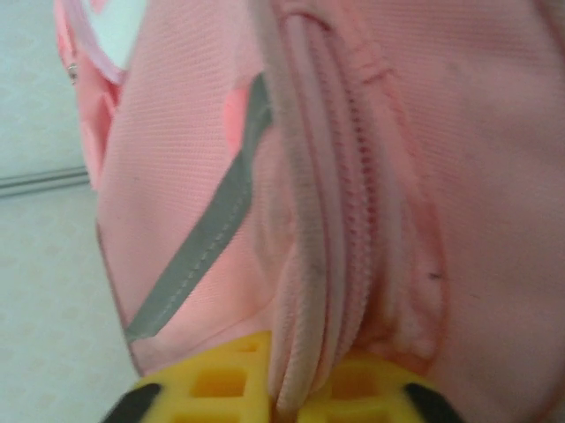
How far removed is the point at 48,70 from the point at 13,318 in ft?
1.475

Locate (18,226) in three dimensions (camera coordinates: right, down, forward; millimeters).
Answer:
(-519, 25, 677)

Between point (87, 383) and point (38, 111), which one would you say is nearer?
point (38, 111)

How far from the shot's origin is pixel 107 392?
648 millimetres

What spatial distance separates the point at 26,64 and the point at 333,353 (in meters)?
0.554

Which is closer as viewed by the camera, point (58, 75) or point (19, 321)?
point (58, 75)

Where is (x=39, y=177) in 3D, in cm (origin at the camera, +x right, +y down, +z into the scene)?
(-49.7, -7.5, 70.5)

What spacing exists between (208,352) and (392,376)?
3.8 cm

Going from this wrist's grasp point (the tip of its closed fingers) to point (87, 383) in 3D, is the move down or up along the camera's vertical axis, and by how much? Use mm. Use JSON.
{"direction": "down", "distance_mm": 279}

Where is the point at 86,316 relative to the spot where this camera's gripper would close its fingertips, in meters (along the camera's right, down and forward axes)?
(-0.385, 0.166, 0.583)

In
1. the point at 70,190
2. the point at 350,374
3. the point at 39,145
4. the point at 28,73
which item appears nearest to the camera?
the point at 350,374

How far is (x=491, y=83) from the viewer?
6.4cm

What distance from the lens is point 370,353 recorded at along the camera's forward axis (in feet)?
0.247

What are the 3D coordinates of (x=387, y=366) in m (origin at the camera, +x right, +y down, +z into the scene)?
(0.021, 0.031, 0.071)

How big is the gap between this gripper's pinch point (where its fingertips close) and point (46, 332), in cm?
72.3

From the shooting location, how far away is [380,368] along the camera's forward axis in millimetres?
69

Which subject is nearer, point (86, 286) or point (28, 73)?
point (28, 73)

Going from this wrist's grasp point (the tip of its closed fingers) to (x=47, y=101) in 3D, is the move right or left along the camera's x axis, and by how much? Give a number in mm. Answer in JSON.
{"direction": "left", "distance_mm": 353}

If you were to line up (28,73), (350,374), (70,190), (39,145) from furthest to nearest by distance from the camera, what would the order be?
(70,190) > (39,145) > (28,73) > (350,374)

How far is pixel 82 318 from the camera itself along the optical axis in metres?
0.672

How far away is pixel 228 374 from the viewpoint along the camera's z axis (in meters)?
0.071

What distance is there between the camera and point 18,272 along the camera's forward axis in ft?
2.138

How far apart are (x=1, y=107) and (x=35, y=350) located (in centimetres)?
42.1

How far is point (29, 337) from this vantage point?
624mm

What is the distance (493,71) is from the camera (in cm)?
6.4

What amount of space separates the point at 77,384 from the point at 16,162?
1.378ft
